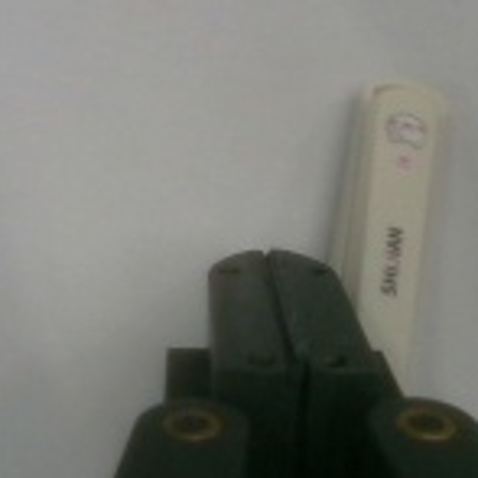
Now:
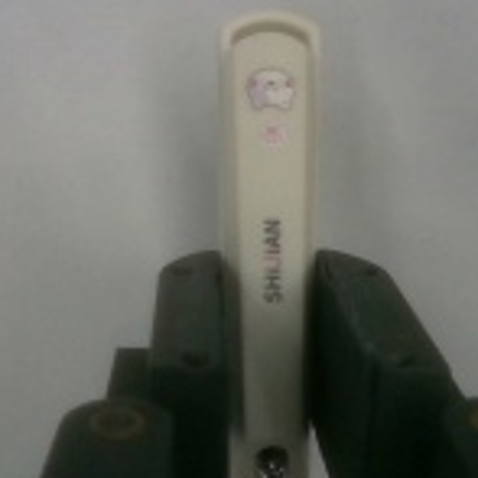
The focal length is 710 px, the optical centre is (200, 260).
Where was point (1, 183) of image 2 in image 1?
[101, 132]
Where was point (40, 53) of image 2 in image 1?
[147, 11]
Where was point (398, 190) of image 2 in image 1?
out of view
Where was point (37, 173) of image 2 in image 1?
[140, 125]
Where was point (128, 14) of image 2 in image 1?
out of view
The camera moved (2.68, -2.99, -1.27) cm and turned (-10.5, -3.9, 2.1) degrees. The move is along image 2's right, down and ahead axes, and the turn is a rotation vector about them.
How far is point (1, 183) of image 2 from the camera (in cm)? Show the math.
In image 1: (101, 132)
Lens distortion: small
Corrected for the turn = (101, 132) rotated by (10.5, 3.9, -2.1) degrees = (139, -4)
Disparity in y = -4 - 183 = -187 px
Pixels from centre = -4 - 260 = -264 px
Depth = (focal length * move down - pixels from centre * move ahead) / disparity = (710 * (-2.99) - (-264) * (-1.27)) / (-187) = (-2122.9 - 335.28) / (-187) = -2458.18 / (-187) = 13.1 cm
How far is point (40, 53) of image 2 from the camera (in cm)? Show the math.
In image 1: (147, 11)
Lens distortion: small
Corrected for the turn = (147, 11) rotated by (10.5, 3.9, -2.1) degrees = (181, -144)
Disparity in y = -144 - 53 = -197 px
Pixels from centre = -144 - 260 = -404 px
Depth = (focal length * move down - pixels from centre * move ahead) / disparity = (710 * (-2.99) - (-404) * (-1.27)) / (-197) = (-2122.9 - 513.08) / (-197) = -2635.98 / (-197) = 13.4 cm
